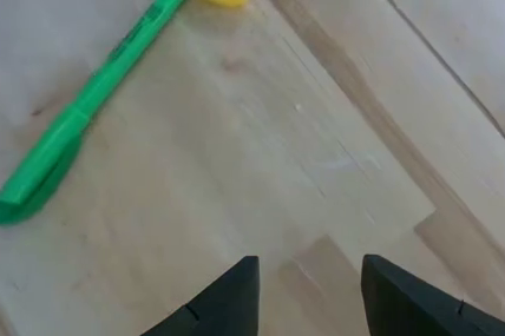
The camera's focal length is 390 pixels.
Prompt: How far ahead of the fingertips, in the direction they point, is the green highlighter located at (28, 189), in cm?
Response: 6.2 centimetres more.

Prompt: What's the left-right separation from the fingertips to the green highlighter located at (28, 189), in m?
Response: About 0.121 metres left, I think.

